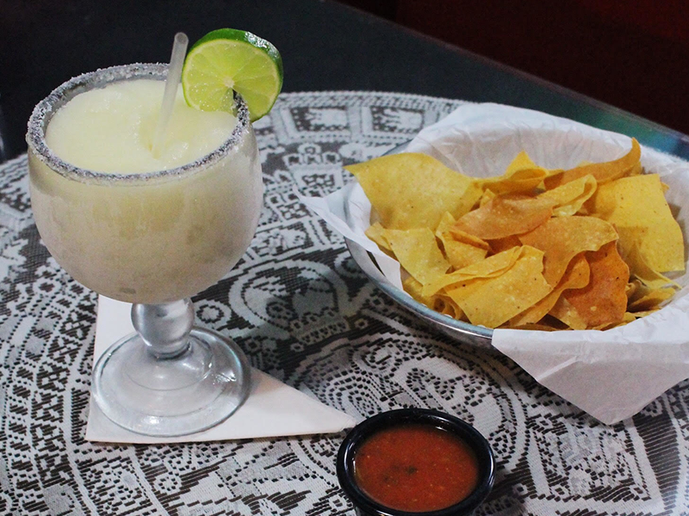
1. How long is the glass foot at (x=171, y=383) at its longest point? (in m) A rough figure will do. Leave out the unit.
0.08
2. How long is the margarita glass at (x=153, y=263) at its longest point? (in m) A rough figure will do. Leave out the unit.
0.17
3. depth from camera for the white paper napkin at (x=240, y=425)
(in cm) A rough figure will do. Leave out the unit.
63
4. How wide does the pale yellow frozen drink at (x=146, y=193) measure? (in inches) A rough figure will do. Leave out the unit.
4
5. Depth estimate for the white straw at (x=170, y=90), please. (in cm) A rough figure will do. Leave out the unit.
57
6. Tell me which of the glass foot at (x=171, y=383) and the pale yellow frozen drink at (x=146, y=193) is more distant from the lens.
glass foot
